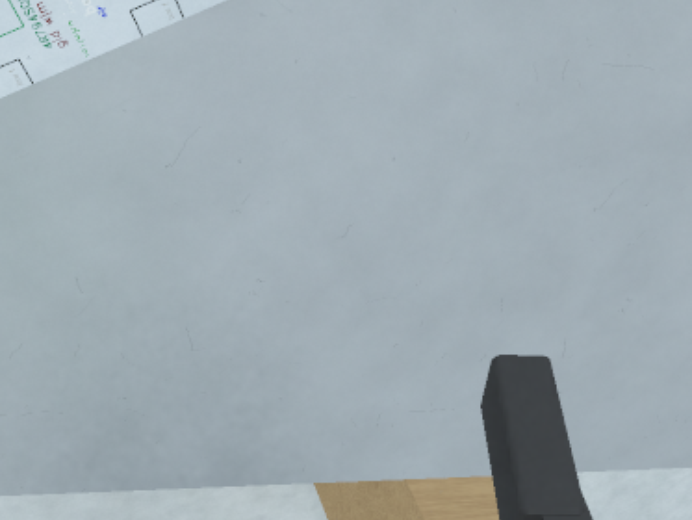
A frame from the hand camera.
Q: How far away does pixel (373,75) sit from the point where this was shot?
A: 35.6 cm
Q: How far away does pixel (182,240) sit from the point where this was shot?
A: 37.5 cm
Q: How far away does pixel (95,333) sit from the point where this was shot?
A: 39.1 cm
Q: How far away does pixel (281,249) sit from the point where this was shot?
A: 39.5 cm
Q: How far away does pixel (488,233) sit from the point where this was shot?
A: 43.0 cm
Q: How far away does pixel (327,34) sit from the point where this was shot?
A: 33.8 cm
